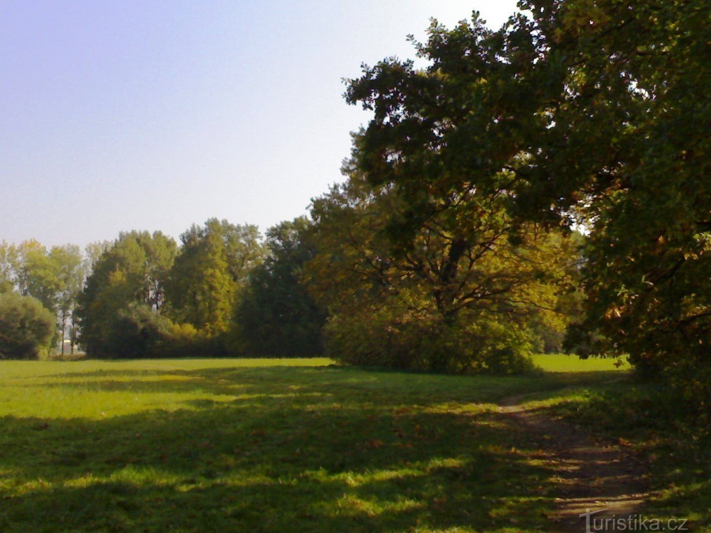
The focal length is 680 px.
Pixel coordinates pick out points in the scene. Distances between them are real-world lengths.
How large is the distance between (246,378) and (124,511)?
23.4m

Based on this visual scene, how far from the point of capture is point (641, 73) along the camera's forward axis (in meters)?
11.0

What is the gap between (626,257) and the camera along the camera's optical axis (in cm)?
1035

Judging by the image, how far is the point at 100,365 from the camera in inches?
1886

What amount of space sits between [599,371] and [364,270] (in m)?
14.6

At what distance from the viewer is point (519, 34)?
14.0 metres

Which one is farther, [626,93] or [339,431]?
[339,431]

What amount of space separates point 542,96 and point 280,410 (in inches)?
406

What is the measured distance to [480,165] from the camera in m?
12.5

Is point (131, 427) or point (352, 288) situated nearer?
point (131, 427)

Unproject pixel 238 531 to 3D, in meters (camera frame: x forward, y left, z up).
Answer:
(7.59, 1.32, -2.98)

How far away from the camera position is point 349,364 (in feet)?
136

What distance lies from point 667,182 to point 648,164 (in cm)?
35

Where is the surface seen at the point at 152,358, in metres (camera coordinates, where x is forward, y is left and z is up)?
(75.39, 22.85, -10.35)

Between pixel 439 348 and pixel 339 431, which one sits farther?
pixel 439 348

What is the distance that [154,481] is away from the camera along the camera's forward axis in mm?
9665

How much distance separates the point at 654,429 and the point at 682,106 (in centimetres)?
874

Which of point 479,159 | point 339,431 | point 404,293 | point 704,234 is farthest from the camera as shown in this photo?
point 404,293

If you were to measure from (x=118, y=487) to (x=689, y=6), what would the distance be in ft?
32.5

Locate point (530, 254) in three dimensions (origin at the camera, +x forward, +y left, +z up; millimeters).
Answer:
(35565, -9054, 618)

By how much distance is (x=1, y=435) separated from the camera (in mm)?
13805

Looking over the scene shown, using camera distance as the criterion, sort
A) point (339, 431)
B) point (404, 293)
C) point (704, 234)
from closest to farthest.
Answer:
point (704, 234) → point (339, 431) → point (404, 293)

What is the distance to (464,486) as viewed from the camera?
10.2 metres
